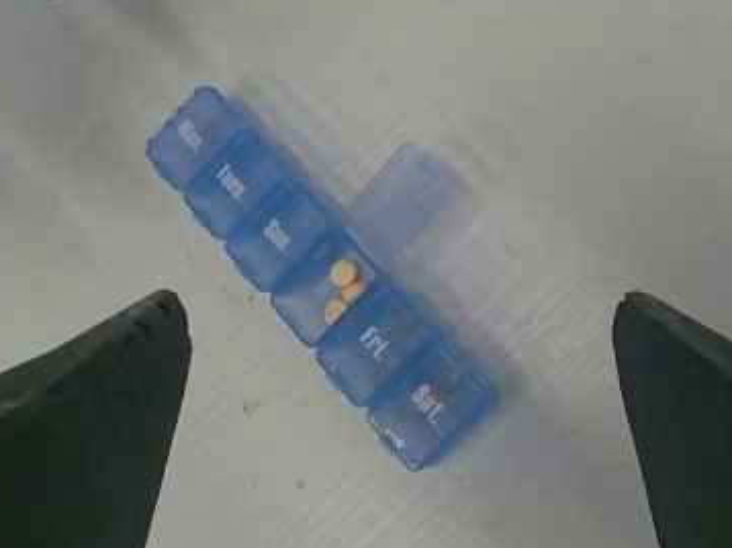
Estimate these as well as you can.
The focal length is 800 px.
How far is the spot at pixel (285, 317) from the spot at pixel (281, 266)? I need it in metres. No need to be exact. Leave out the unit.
0.02
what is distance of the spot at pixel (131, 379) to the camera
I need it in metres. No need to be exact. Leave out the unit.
0.13
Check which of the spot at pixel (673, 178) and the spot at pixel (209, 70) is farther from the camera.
spot at pixel (209, 70)
